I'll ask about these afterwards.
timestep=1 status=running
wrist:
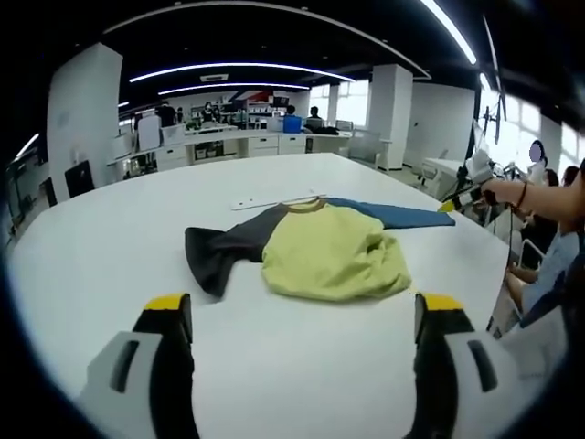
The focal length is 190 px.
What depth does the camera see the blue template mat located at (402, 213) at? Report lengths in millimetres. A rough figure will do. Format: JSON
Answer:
{"answer_mm": 517}
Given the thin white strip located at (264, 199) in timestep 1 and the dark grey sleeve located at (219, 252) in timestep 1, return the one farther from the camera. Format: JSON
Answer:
{"answer": "thin white strip"}
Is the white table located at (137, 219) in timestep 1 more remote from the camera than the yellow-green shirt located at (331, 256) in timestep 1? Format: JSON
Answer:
{"answer": true}
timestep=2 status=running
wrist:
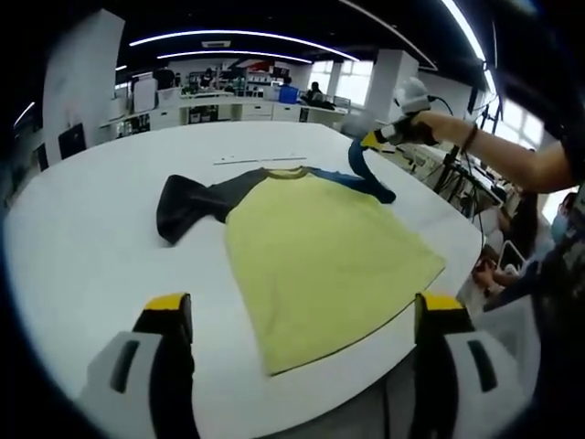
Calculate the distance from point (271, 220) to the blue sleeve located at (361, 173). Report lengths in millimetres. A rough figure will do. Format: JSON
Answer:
{"answer_mm": 261}
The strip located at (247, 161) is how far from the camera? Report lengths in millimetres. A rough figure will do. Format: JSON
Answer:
{"answer_mm": 534}
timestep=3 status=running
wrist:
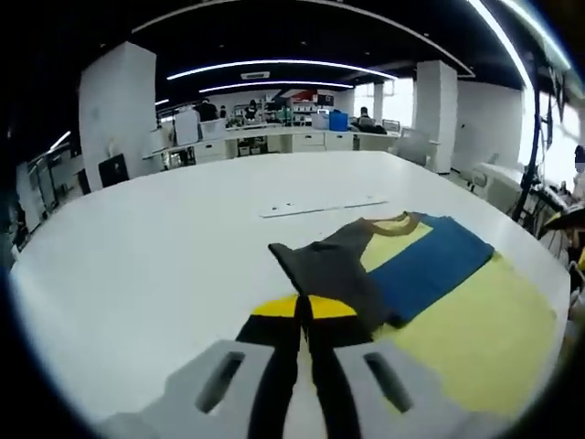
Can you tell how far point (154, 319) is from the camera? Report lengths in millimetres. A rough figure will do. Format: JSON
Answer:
{"answer_mm": 175}
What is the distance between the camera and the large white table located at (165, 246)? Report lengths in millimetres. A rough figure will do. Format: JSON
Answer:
{"answer_mm": 318}
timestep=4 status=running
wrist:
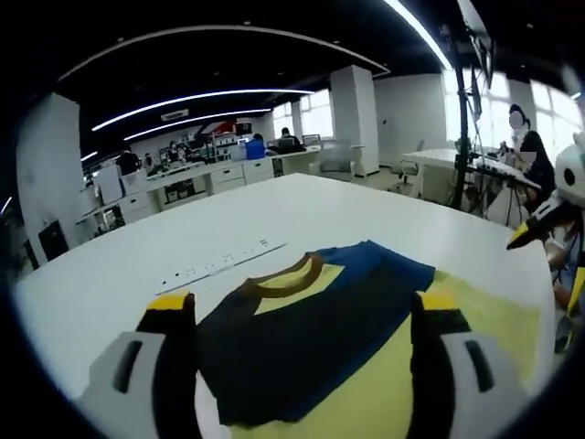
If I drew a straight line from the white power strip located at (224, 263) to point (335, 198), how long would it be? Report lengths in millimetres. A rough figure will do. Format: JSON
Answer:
{"answer_mm": 404}
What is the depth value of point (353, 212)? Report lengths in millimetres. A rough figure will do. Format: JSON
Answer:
{"answer_mm": 499}
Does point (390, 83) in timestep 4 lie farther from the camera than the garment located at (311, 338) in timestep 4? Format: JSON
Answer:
{"answer": true}
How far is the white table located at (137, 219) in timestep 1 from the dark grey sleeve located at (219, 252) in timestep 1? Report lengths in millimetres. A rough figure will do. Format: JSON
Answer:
{"answer_mm": 365}
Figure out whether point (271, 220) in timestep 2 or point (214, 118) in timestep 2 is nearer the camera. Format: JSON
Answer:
{"answer": "point (271, 220) in timestep 2"}
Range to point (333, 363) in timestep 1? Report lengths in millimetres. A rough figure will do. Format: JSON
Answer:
{"answer_mm": 180}
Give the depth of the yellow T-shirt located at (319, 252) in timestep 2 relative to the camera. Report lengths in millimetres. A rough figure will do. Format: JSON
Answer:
{"answer_mm": 298}
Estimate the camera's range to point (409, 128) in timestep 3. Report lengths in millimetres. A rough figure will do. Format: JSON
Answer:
{"answer_mm": 2372}
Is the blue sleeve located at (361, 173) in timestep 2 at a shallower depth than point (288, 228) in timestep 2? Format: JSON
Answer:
{"answer": false}
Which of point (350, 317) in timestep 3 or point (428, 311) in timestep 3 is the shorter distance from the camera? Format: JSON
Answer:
{"answer": "point (350, 317) in timestep 3"}
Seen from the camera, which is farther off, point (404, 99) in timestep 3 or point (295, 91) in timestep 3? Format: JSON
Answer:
{"answer": "point (295, 91) in timestep 3"}
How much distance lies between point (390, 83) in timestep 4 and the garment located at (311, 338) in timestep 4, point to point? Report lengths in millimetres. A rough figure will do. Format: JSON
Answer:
{"answer_mm": 5185}
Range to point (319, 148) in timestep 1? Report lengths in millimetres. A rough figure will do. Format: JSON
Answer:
{"answer_mm": 3551}
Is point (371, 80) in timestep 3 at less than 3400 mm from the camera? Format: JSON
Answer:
{"answer": false}
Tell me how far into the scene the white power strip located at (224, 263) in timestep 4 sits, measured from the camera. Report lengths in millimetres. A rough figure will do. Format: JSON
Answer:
{"answer_mm": 344}
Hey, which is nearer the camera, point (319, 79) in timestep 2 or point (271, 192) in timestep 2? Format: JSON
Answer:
{"answer": "point (271, 192) in timestep 2"}
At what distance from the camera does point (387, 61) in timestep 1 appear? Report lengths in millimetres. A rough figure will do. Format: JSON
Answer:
{"answer_mm": 2913}
